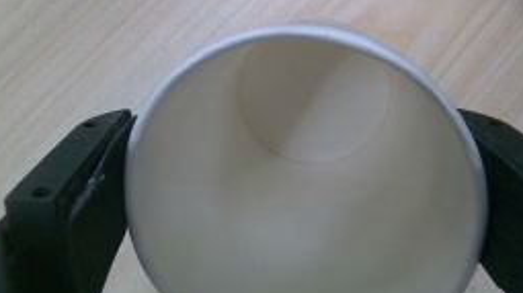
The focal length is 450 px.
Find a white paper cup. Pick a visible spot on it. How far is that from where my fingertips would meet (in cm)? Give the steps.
Where the fingertips would meet: at (282, 138), depth ≈ 11.4 cm
White paper cup: at (306, 183), depth ≈ 12.5 cm
Forward = object depth - fingertip depth = 12.5 - 11.4 = 1.1 cm
Right of the fingertips ≈ 0.8 cm
Down from the fingertips ≈ 1.3 cm
Distance = √(forward² + right² + down²) = √(1.1² + 0.8² + 1.3²) = 1.9 cm
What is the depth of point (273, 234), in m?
0.104
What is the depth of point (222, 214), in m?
0.102
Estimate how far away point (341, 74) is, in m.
0.136
